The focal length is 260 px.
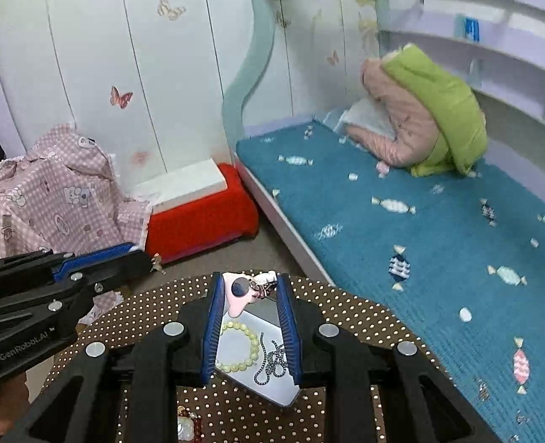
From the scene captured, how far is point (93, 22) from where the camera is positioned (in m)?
0.735

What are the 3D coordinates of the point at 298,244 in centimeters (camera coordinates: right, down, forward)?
(8.9, 7.8, 87.8)

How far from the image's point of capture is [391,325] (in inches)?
11.33

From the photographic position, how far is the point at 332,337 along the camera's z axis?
0.078m

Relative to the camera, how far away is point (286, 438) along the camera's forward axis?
19.9cm

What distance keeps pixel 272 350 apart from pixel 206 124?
128.9 cm

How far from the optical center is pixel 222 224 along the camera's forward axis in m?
1.283

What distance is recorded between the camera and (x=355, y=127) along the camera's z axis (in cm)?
121.8

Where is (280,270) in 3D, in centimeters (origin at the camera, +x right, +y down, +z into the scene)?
(3.9, 23.8, 126.9)

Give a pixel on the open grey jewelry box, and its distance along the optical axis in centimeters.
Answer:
[269, 388], 24.5 centimeters

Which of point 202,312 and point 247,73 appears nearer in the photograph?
point 202,312

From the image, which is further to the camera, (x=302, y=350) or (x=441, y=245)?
(x=441, y=245)

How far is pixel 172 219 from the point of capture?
45.47 inches

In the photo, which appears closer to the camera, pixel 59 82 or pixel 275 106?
pixel 59 82

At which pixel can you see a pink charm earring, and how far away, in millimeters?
[239,294], 123 millimeters

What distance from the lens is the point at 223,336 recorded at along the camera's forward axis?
0.980ft

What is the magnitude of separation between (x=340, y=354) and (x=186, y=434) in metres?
0.252

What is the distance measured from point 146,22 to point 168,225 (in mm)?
1025

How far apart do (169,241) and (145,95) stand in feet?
2.477
